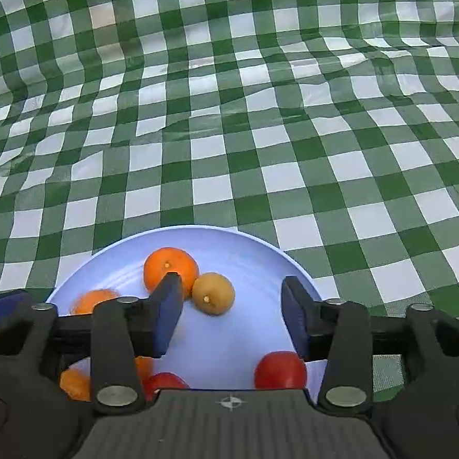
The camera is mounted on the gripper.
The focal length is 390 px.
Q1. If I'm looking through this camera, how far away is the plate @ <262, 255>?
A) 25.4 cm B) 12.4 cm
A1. A) 25.4 cm

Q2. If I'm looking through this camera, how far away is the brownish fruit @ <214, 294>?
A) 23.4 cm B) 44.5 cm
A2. A) 23.4 cm

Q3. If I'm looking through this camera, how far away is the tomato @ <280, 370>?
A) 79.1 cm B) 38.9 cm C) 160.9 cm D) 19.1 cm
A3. D) 19.1 cm

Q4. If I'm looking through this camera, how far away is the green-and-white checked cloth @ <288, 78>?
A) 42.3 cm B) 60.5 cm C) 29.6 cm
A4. A) 42.3 cm

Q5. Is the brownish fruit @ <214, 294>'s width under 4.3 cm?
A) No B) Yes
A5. B) Yes

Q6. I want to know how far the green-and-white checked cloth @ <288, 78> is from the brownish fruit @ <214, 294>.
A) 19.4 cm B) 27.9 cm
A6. B) 27.9 cm

